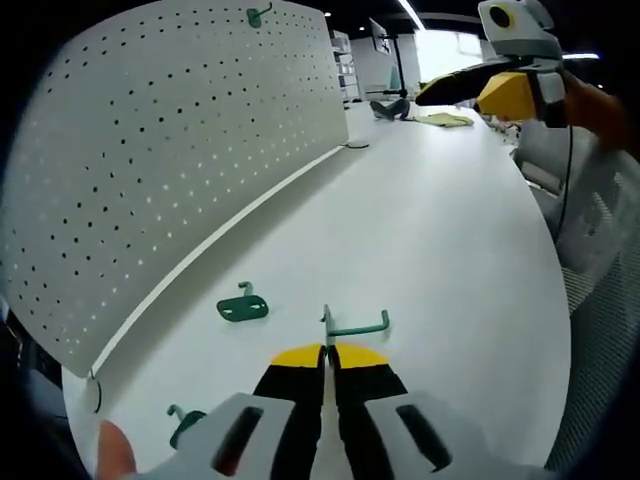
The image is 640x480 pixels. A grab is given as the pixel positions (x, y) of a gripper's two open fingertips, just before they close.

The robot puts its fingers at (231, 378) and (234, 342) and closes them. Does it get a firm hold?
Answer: No

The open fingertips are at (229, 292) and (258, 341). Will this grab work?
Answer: Yes

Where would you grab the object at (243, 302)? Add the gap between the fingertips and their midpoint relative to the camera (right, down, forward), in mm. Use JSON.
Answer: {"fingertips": [[205, 315], [295, 308]], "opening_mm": 88, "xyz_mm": [-66, 57, 161]}

